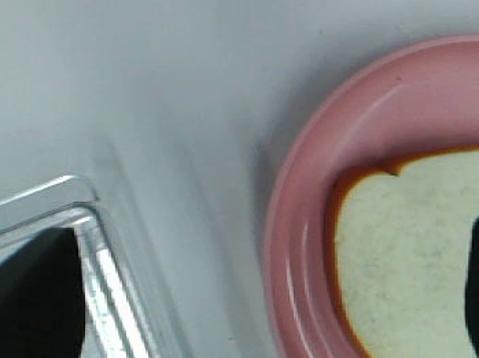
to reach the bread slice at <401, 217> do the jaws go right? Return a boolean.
True
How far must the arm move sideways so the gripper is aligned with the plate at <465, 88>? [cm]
Right: 9.9 centimetres
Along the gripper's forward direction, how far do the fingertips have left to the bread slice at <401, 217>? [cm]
About 16.1 centimetres
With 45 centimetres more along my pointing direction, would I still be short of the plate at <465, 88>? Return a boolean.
False
